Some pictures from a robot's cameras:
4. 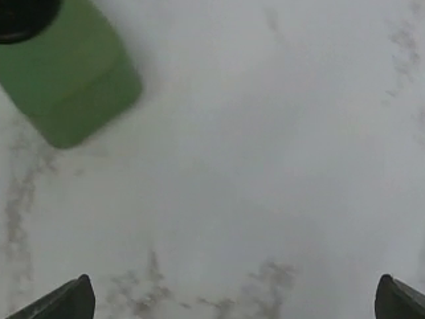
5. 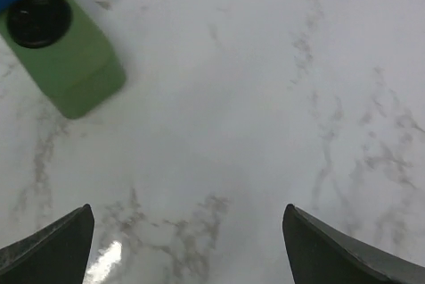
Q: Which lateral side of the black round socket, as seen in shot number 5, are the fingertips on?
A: Right.
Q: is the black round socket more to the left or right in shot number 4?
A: Left.
